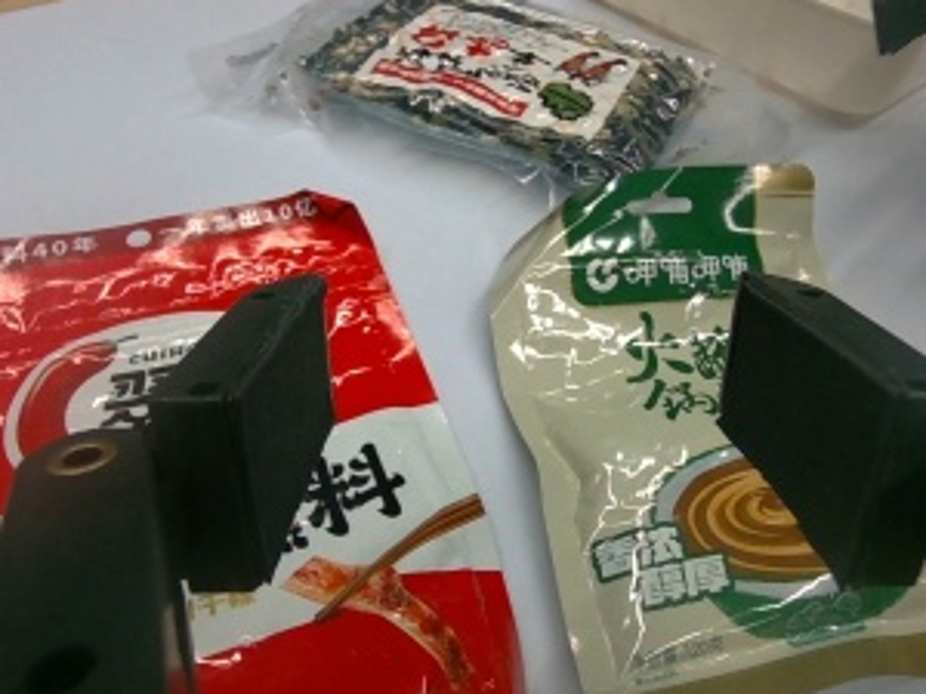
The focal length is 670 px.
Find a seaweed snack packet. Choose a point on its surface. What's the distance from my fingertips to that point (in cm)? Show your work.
Where the fingertips would meet: pixel (514, 323), depth ~ 10.8 cm
Seaweed snack packet: pixel (541, 94), depth ~ 31.5 cm
Forward = object depth - fingertip depth = 31.5 - 10.8 = 20.7 cm
Right of the fingertips ~ 2.2 cm
Down from the fingertips ~ -11.7 cm
Straight-line distance = sqrt(forward**2 + right**2 + down**2) = sqrt(20.7**2 + 2.2**2 + (-11.7)**2) = 23.9 cm
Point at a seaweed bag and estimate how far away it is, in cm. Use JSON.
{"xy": [717, 627], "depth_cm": 16.2}
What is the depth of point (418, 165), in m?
0.297
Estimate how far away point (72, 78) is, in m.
0.320
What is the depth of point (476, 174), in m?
0.296
